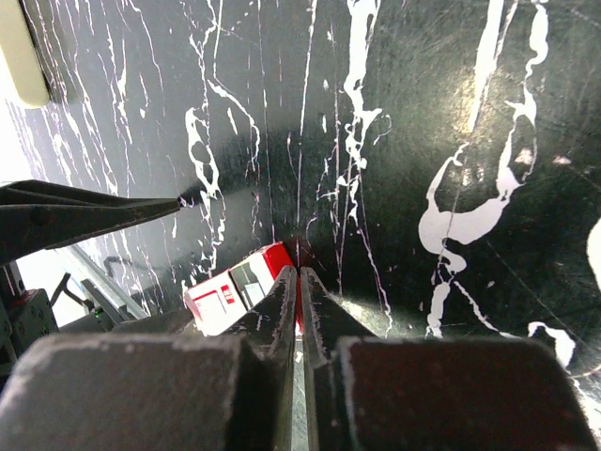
Q1. Give an estimate of the distance between the spot at pixel (36, 308) and the spot at pixel (205, 171).
1. 11.6 centimetres
2. 24.9 centimetres
A1. 1.

Q2. What distance separates the spot at pixel (461, 129) from the camera?
1. 29.7 centimetres
2. 16.3 centimetres
3. 9.0 centimetres
A2. 3.

Q3. What is the direct line distance between the spot at pixel (256, 187) and the spot at pixel (329, 178)?
1. 9.4 centimetres
2. 4.3 centimetres
A3. 2.

Q4. Of the two, the spot at pixel (256, 187) and the spot at pixel (36, 308), which is closest to the camera?
1. the spot at pixel (256, 187)
2. the spot at pixel (36, 308)
A4. 1.

Q5. what's the real distance the spot at pixel (516, 34) to the spot at pixel (461, 129)
1. 4.2 centimetres
2. 2.2 centimetres
A5. 2.

